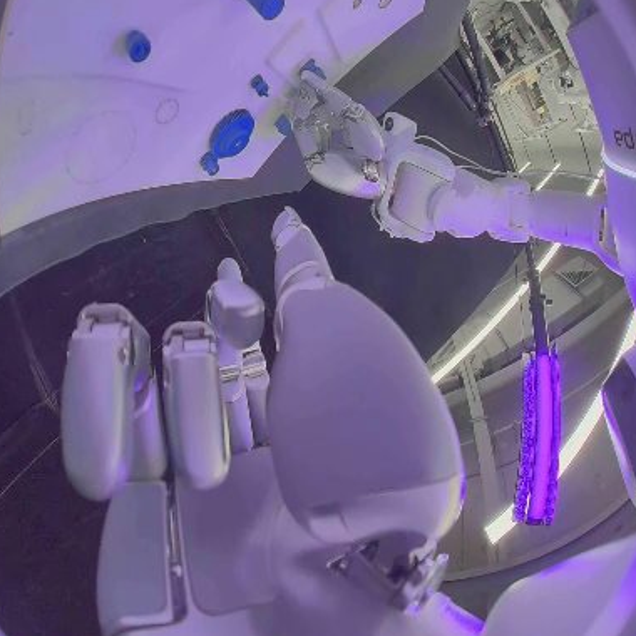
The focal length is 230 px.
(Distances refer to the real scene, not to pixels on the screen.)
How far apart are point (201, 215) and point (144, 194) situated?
76.2cm

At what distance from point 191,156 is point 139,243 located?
0.641 m

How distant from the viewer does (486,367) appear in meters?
2.907

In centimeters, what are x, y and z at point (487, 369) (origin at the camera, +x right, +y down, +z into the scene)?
(259.4, 62.4, 289.0)

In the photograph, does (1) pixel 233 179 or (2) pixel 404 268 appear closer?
(1) pixel 233 179

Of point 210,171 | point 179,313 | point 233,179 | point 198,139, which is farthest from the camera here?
point 179,313

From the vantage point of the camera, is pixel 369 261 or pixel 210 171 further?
pixel 369 261

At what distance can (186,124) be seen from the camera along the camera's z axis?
0.168m

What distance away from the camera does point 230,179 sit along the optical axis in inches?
13.71

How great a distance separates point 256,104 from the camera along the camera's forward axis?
0.224 meters

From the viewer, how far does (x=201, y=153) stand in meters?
0.227

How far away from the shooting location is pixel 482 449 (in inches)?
76.69

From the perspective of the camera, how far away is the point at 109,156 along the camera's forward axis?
11.8cm

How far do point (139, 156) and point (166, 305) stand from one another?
26.24 inches

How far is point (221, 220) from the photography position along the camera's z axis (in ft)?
2.967

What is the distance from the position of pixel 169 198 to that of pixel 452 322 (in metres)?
1.448

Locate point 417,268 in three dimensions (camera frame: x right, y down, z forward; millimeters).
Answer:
(529, -204, 1126)
